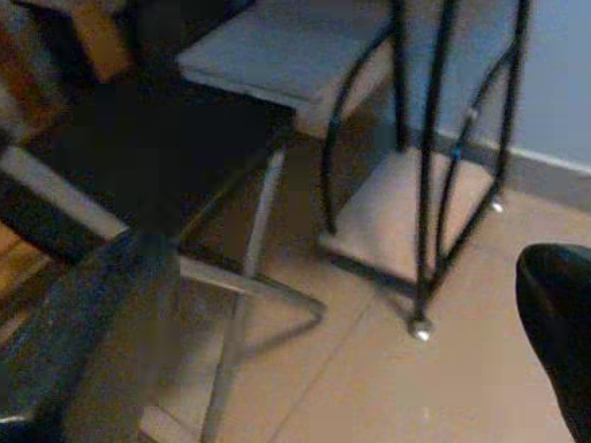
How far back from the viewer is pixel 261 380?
3.008 feet

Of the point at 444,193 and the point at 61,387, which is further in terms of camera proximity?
the point at 444,193

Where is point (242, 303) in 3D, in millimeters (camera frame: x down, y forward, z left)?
(124, 838, 79)

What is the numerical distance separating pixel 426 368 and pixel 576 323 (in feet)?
2.759

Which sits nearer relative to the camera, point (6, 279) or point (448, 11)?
point (448, 11)

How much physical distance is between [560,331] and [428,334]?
0.867 metres

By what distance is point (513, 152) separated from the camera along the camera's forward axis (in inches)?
41.08

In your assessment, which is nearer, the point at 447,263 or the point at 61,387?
the point at 61,387

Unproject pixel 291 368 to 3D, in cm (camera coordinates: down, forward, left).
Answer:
(24.3, 92.1, 0.7)

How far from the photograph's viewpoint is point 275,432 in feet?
2.807

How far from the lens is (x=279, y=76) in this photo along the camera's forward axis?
35.42 inches

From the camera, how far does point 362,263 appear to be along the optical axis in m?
0.995

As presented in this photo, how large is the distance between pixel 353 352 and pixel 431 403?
5.88 inches

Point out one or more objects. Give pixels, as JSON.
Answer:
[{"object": "metal-framed chair", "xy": [214, 279]}]

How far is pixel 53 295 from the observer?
0.245ft

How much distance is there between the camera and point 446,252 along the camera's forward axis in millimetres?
962

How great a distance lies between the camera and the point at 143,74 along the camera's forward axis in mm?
904

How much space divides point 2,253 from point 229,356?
0.533m
